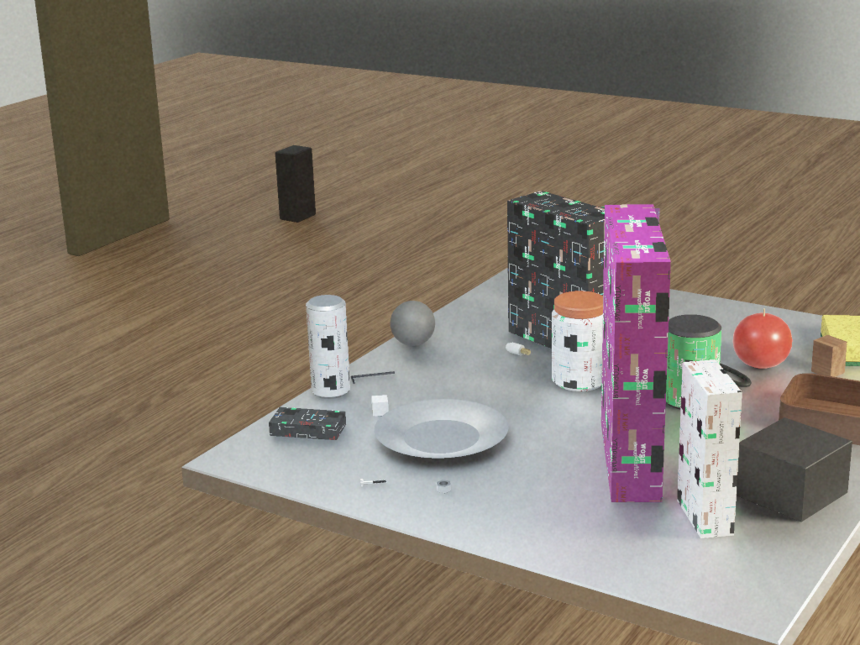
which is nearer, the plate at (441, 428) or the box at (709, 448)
the box
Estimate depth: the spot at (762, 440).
1.64 meters
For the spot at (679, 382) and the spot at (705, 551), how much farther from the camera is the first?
0.31 meters
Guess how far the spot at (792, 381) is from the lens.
1.86 meters
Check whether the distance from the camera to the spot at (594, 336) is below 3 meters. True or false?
true
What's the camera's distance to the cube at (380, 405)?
1.88 meters
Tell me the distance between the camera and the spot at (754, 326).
1.96 meters
